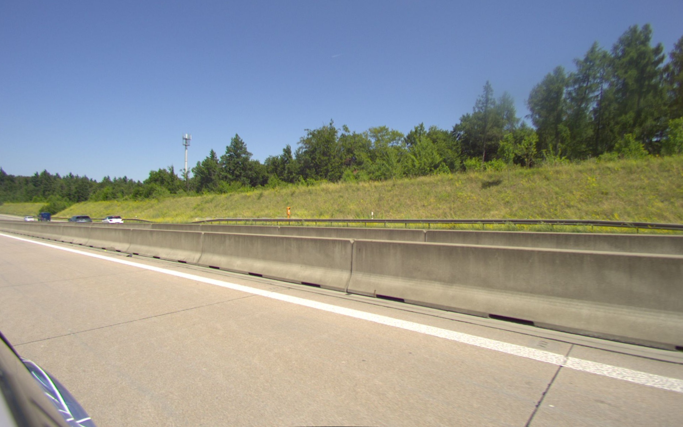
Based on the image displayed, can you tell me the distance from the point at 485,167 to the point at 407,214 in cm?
1060

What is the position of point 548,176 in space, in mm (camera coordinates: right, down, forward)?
(17770, -2899, 29666)

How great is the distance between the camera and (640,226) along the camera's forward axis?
1848 cm

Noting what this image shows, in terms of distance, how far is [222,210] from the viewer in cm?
5866

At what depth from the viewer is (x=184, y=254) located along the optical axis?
457 inches

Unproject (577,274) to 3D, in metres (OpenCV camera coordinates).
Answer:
(3.11, 0.78, 4.57)

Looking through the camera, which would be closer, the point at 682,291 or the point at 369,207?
the point at 682,291

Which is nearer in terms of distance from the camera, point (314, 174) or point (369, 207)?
point (369, 207)

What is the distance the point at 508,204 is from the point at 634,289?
26788 mm

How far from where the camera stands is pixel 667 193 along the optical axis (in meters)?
23.0

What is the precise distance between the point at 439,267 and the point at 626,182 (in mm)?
27649

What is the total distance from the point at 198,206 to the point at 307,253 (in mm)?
64434

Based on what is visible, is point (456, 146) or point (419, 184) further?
point (456, 146)

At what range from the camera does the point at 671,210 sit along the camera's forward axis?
849 inches

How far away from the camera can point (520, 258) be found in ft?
16.5

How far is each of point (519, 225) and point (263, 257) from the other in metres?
19.7

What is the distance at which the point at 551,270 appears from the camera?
15.7 feet

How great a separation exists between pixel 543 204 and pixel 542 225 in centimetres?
665

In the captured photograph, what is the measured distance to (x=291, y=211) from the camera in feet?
150

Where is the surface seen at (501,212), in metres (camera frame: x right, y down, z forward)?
(13.15, 0.02, 28.18)

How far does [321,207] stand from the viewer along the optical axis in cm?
4326

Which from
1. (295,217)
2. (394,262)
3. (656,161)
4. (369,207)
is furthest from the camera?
(295,217)

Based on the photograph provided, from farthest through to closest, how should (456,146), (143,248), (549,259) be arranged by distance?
(456,146), (143,248), (549,259)
